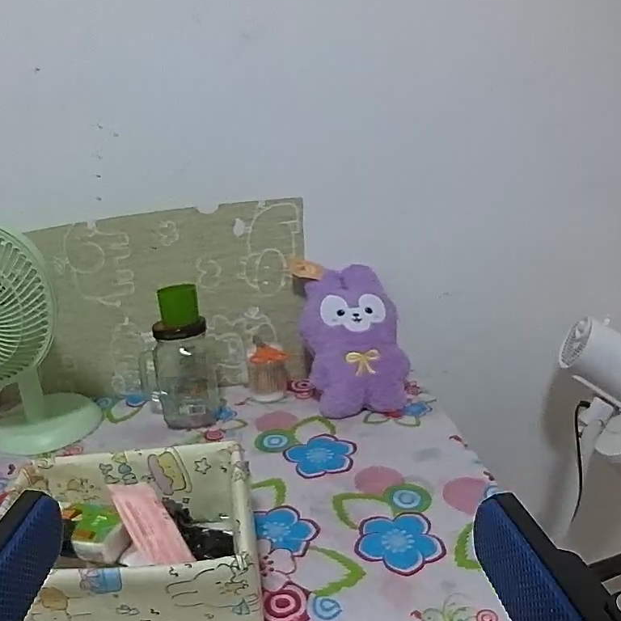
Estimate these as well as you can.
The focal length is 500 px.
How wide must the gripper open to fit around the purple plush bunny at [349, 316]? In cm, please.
11.9
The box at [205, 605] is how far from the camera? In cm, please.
29.0
